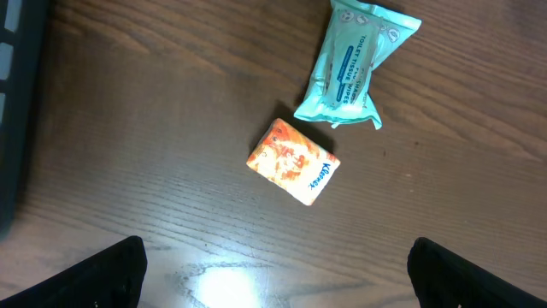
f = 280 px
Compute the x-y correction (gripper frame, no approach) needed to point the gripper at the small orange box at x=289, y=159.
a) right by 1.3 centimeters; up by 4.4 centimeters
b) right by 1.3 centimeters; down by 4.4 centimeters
b) right by 1.3 centimeters; down by 4.4 centimeters

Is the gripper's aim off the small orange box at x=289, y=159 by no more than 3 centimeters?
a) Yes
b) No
b) No

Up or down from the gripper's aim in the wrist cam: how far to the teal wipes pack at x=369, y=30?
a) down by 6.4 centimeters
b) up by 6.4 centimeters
b) up by 6.4 centimeters

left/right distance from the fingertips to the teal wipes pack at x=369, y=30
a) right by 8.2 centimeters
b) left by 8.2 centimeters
a) right by 8.2 centimeters

